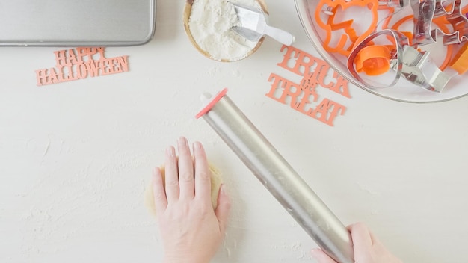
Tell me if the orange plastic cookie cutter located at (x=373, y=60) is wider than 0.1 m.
no
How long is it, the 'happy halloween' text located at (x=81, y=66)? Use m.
0.142
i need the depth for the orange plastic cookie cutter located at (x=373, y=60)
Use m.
0.900
